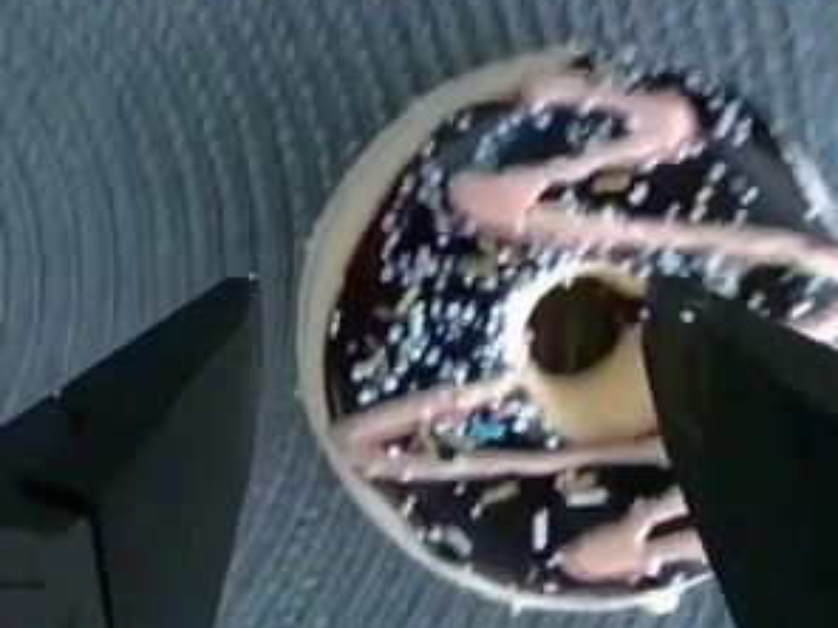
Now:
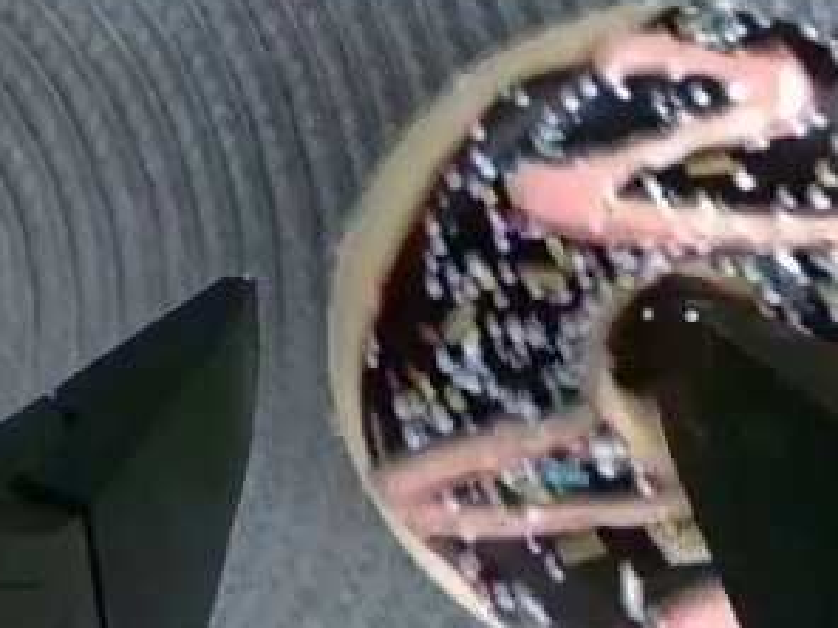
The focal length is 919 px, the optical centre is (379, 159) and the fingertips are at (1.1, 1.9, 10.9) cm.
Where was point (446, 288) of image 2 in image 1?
[396, 274]
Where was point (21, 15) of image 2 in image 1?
[45, 33]
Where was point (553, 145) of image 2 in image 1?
[487, 162]
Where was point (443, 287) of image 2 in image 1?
[394, 273]
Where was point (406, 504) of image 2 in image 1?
[355, 451]
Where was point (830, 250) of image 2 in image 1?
[706, 254]
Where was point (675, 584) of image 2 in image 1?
[578, 526]
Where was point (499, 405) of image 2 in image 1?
[436, 371]
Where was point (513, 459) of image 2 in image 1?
[446, 415]
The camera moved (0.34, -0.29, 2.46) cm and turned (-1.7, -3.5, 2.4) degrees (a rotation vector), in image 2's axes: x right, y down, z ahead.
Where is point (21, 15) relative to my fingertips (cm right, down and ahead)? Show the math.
Same point in image 1: (45, 33)
Lens distortion: small
Corrected for the turn = (45, 33) rotated by (1.7, 3.5, -2.4) degrees = (101, 21)
Shift in x = 101 - 21 = 80 px
Pixels from centre = 101 - 379 = -278 px
Depth = (focal length × move right - pixels from centre × move ahead) / shift = (919 × 0.34 - (-278) × 2.46) / 80 = (312.46 - (-683.88)) / 80 = 996.34 / 80 = 12.5 cm
Right of the camera = (x - centre x) × depth / focal length = (21 - 379) × 12.5 / 919 = -4.9 cm
Down from the camera = (y - centre y) × depth / focal length = (15 - 159) × 12.5 / 919 = -2.0 cm
From the fingertips = (right, down, depth) - fingertips = (-4.9, -2.0, 12.5) - (1.1, 1.9, 10.9) = (-6.0, -3.9, 1.6) cm
Between the fingers? no
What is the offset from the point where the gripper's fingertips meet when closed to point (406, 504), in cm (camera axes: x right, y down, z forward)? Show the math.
Same point in image 1: (355, 451)
Lens distortion: small
Corrected for the turn = (355, 451) rotated by (1.7, 3.5, -2.4) degrees = (423, 421)
Shift in y = 421 - 504 = -83 px
Pixels from centre = 421 - 159 = 262 px
Depth = (focal length × move down - pixels from centre × move ahead) / shift = (919 × (-0.29) - 262 × 2.46) / (-83) = (-266.51 - 644.52) / (-83) = -911.03 / (-83) = 11.0 cm
Right of the camera = (x - centre x) × depth / focal length = (406 - 379) × 11.0 / 919 = 0.3 cm
Down from the camera = (y - centre y) × depth / focal length = (504 - 159) × 11.0 / 919 = 4.1 cm
From the fingertips = (right, down, depth) - fingertips = (0.3, 4.1, 11.0) - (1.1, 1.9, 10.9) = (-0.8, 2.2, 0.1) cm
Between the fingers? no
